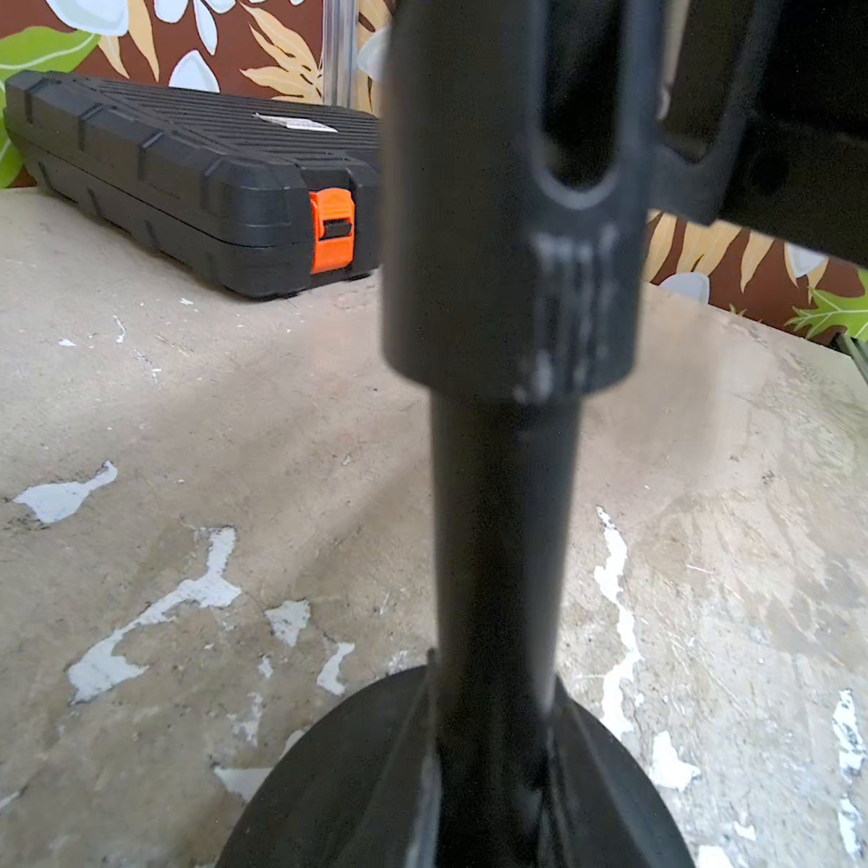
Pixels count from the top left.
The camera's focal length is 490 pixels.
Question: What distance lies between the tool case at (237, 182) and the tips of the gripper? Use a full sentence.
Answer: The Euclidean distance from the gripper fingertips to the tool case at (237, 182) is 30.0 cm.

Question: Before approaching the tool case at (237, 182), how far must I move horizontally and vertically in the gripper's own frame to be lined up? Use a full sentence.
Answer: To center the tool case at (237, 182) on the tool axis, the gripper moves 14.9 cm to the left and 7.9 cm up.

